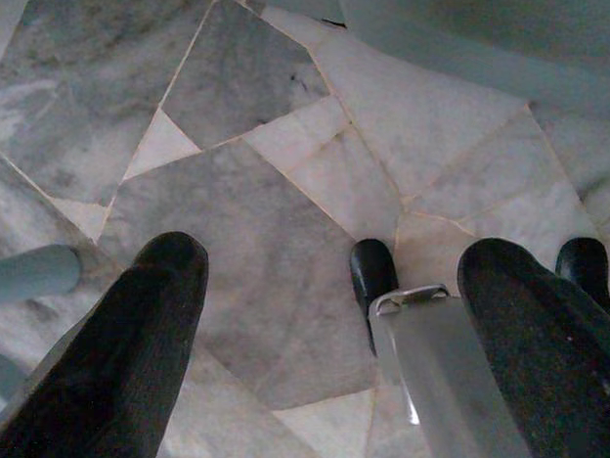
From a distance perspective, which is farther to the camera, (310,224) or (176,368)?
(310,224)

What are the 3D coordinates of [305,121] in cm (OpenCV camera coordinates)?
(0.1, -17.0, 62.9)

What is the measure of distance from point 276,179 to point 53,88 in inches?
16.83

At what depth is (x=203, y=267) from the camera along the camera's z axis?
0.309 feet

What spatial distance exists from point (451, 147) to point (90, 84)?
0.610m

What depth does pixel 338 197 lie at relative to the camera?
62.8cm

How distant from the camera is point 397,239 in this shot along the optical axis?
2.036 feet

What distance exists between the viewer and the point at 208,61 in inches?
25.34

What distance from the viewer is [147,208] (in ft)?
2.195

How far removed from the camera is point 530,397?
0.242 ft

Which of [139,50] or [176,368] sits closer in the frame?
[176,368]

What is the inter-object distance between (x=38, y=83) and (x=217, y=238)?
1.382ft

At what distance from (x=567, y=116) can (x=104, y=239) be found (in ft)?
2.541

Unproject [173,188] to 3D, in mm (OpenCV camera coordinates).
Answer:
(-220, -68, 661)

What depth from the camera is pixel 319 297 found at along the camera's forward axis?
637mm

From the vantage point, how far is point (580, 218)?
59.0cm

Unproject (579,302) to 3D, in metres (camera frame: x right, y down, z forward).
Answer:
(0.049, 0.013, 0.069)

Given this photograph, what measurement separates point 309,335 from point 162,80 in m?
0.485

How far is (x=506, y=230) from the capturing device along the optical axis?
603 mm

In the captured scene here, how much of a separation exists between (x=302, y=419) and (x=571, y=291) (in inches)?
26.24

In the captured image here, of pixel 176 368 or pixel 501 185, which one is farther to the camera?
pixel 501 185
